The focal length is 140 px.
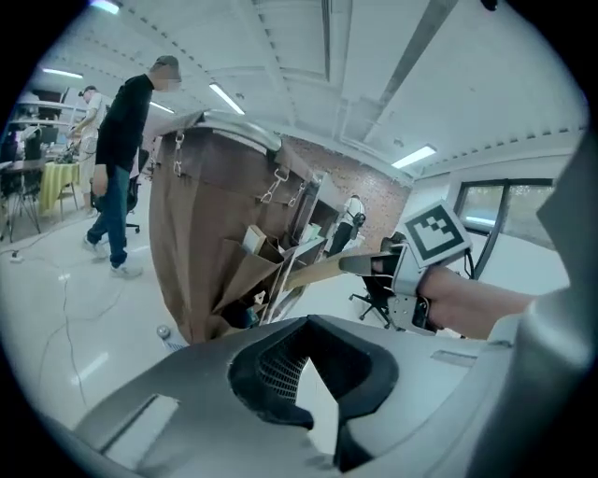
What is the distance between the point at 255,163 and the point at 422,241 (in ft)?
0.761

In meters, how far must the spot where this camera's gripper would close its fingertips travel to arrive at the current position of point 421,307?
0.137

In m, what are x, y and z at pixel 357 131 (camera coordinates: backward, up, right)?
(-2.375, 2.265, 1.171)

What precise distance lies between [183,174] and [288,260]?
14.60 inches

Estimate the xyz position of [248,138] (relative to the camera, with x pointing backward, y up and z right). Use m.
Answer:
(-0.151, 0.130, -0.067)

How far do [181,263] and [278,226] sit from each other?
0.226 meters

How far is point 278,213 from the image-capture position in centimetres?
31.3

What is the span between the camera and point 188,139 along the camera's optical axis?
0.134 m

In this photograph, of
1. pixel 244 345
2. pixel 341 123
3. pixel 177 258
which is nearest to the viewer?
pixel 244 345

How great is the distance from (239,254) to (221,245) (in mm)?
32

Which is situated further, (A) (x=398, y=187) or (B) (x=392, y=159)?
(A) (x=398, y=187)

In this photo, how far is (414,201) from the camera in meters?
2.861

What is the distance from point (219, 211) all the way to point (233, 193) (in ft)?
0.106

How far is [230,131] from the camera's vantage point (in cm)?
13.5

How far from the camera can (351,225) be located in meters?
2.398

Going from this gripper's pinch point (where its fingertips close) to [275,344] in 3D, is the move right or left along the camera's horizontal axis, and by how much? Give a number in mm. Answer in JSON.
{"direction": "left", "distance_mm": 22}

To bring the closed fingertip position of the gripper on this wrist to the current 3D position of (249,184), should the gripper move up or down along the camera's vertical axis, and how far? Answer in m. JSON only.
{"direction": "up", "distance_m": 0.136}

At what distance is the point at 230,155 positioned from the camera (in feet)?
0.507

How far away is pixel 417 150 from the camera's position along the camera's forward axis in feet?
5.444

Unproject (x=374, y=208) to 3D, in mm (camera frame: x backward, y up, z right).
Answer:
(-3219, 786, 1817)

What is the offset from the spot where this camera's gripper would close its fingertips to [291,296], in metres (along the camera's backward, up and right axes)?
(-1.075, -0.439, -0.092)

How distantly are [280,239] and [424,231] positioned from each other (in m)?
0.338

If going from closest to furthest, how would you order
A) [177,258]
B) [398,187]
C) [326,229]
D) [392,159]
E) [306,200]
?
1. [177,258]
2. [306,200]
3. [326,229]
4. [392,159]
5. [398,187]

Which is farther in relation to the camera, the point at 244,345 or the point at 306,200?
the point at 306,200

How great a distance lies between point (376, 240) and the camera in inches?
133.07

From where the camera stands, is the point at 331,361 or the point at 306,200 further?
the point at 306,200

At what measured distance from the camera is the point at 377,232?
131.47 inches
